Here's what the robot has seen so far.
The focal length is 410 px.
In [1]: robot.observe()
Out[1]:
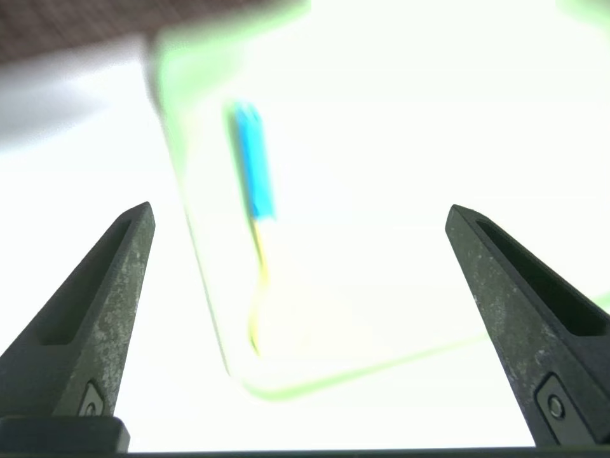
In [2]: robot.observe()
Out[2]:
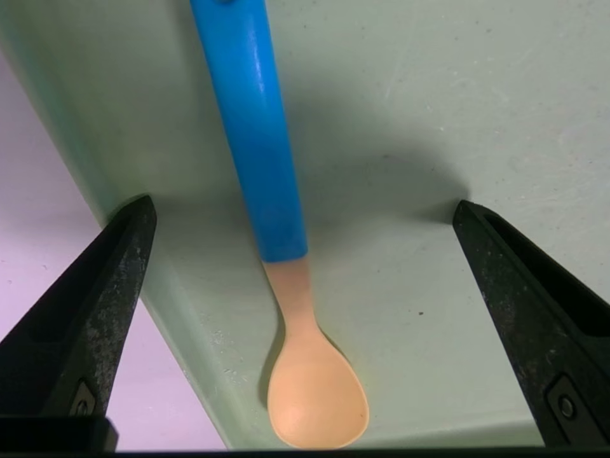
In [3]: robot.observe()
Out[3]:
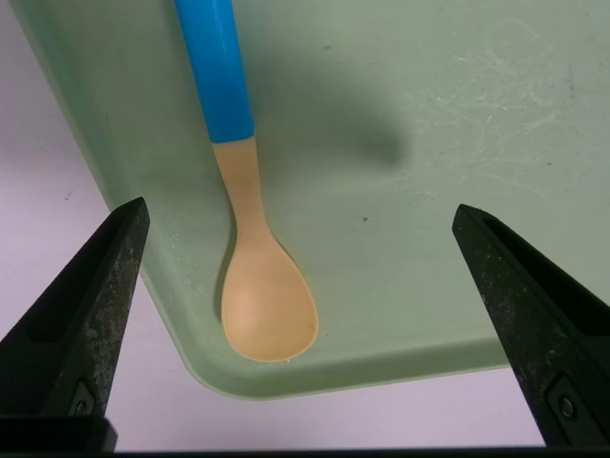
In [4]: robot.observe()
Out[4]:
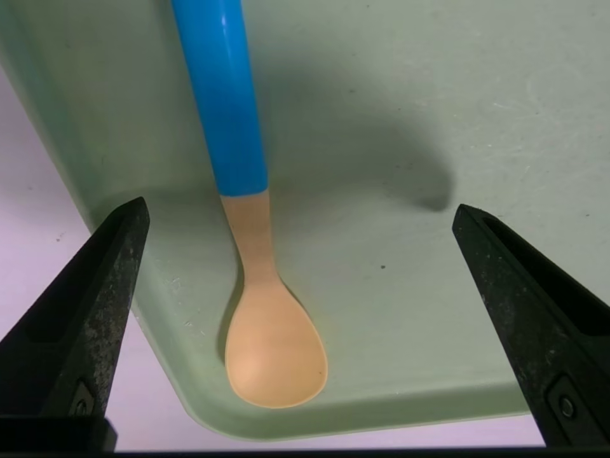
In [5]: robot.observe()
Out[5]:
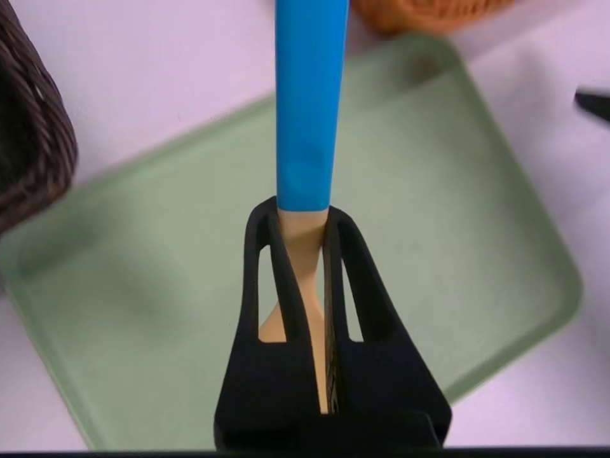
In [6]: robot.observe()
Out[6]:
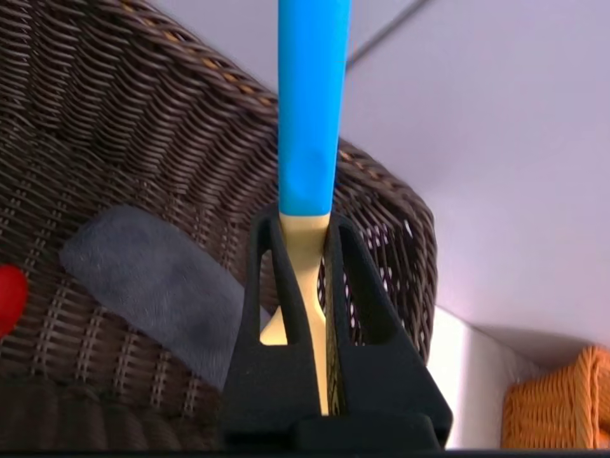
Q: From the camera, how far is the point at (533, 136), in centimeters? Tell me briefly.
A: About 20.2 cm.
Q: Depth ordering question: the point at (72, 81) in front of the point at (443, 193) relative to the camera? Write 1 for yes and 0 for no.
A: 1
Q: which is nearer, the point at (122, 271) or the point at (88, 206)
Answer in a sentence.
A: The point at (122, 271) sits closer.
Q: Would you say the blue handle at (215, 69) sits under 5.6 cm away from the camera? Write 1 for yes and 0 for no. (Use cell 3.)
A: 0
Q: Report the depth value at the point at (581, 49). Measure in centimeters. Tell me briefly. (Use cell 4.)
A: About 11.4 cm.
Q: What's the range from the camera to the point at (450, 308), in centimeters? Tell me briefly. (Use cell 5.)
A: Close to 33.2 cm.
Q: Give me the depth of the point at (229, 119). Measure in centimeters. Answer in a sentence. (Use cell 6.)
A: The point at (229, 119) sits about 20.6 cm away.
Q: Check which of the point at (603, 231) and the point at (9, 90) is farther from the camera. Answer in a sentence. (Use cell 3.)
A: I'd go with the point at (603, 231).
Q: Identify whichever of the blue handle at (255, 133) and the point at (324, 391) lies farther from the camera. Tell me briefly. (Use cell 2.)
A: The point at (324, 391), I'd say.
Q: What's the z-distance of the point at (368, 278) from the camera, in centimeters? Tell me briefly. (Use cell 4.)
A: Maybe 15.3 cm.
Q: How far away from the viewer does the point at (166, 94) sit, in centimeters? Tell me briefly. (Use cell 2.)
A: Roughly 10.8 cm.
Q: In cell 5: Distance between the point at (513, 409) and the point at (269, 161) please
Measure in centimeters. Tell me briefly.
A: Around 27.3 cm.
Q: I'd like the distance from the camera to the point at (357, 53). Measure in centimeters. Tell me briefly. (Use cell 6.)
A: Maybe 18.2 cm.
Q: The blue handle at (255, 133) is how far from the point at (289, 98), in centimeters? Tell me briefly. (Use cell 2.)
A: About 1.5 cm, straight-line.
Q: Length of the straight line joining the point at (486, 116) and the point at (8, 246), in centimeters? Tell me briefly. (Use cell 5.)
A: Approximately 38.7 cm.
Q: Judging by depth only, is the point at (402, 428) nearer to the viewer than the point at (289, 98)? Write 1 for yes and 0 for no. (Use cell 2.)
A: 0
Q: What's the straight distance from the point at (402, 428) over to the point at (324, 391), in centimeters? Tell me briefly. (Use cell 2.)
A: Approximately 5.0 cm.
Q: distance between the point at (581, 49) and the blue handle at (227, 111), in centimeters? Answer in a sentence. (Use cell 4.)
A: They're about 9.5 cm apart.
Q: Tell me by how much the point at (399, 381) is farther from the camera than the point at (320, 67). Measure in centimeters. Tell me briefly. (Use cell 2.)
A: Estimated 6.9 cm.
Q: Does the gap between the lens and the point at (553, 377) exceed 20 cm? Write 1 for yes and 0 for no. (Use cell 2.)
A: 0
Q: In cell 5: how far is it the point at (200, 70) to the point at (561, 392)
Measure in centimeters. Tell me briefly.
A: About 38.6 cm apart.
